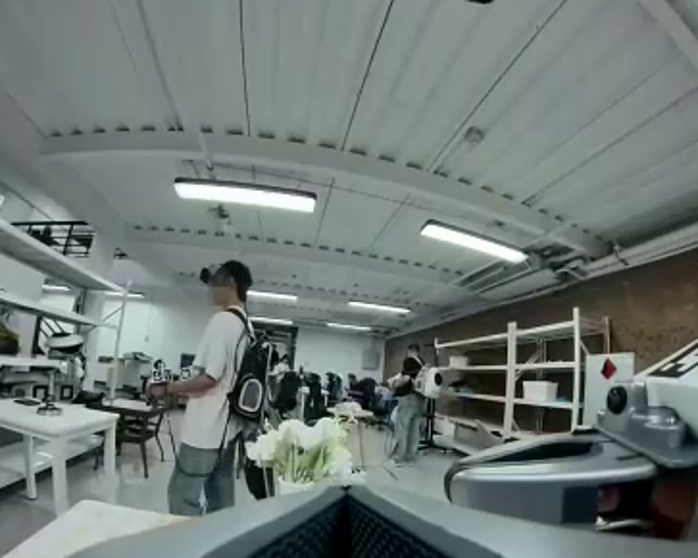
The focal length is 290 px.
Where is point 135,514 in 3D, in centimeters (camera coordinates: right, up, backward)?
(-50.8, -52.2, -43.2)

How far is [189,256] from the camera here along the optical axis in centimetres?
449.5

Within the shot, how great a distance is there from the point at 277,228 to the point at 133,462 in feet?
10.855

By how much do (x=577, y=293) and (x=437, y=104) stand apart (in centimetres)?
312.5

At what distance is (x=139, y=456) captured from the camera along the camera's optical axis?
2429 millimetres

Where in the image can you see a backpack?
(252, 376)

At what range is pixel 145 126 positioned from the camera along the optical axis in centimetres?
202.8

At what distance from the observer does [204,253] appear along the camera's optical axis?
14.294 feet

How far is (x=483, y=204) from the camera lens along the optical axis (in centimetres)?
264.7

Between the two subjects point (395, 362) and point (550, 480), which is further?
point (395, 362)

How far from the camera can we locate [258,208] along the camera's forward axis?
10.934 ft

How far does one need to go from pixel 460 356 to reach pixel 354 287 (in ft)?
7.745

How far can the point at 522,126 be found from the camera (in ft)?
6.259

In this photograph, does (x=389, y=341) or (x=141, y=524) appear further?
(x=389, y=341)

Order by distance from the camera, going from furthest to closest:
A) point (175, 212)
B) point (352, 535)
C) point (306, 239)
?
1. point (306, 239)
2. point (175, 212)
3. point (352, 535)

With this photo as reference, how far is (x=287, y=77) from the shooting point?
1769mm

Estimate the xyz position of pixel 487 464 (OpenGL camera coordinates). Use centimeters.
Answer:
(7.6, -9.6, -12.5)

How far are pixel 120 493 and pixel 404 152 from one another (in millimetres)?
3806
